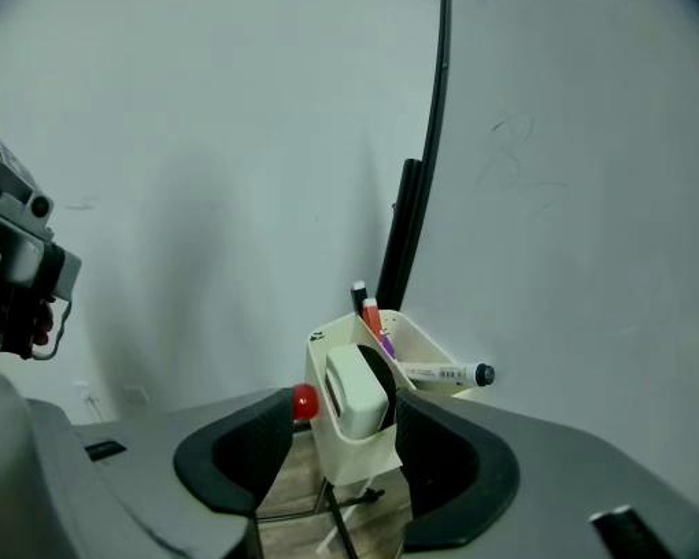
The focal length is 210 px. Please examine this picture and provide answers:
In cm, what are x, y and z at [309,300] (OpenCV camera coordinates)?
(-13.9, 7.3, 69.9)

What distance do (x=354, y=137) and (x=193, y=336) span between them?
81.9 cm

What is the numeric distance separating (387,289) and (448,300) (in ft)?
0.267

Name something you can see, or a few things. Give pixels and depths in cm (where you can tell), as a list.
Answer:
- white eraser (354, 389): 10.6 cm
- marker (444, 376): 14.1 cm
- whiteboard (588, 184)
- red ball (304, 402): 14.5 cm
- cream basket (357, 451): 10.5 cm

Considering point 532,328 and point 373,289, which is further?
point 373,289

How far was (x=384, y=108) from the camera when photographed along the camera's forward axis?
57.8 cm

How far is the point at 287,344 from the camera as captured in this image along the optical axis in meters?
0.718

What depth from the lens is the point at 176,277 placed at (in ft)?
1.626

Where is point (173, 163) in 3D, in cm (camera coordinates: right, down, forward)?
(-46.0, -31.1, 40.4)

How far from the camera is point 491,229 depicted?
13.1 cm

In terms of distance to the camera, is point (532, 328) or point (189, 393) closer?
point (532, 328)

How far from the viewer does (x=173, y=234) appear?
46.0 centimetres

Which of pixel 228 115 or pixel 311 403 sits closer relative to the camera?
pixel 311 403

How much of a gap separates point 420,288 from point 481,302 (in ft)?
0.228

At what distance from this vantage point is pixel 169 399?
579mm

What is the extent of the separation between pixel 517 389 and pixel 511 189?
0.130 m

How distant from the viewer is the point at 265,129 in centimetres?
47.5

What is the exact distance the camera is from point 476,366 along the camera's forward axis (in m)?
0.123
